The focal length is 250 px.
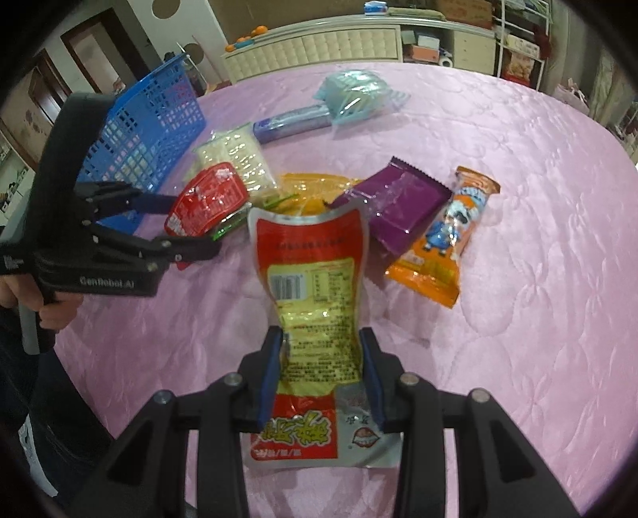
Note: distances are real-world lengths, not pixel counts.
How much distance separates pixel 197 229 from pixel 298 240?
0.085m

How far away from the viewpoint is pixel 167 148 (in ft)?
0.744

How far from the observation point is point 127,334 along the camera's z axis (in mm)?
156

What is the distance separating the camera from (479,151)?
159mm

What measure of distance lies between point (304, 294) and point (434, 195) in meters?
0.101

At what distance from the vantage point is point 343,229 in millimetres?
111

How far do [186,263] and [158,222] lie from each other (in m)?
0.086

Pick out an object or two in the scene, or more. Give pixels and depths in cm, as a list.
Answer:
- red-and-yellow snack pouch [315,303]: 11.1 cm

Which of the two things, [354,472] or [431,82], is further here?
[431,82]

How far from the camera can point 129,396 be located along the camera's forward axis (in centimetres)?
13.1

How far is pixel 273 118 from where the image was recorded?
203 millimetres

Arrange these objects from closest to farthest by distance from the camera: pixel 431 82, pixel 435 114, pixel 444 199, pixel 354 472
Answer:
pixel 354 472 → pixel 444 199 → pixel 435 114 → pixel 431 82

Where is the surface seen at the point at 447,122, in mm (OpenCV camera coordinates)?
(125, -145, 182)

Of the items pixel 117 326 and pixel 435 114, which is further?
pixel 435 114

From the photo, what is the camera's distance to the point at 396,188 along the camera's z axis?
141 millimetres

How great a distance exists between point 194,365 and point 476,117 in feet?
1.104

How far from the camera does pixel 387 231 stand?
0.416ft

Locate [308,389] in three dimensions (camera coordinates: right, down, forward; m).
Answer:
(-0.005, 0.052, 0.097)
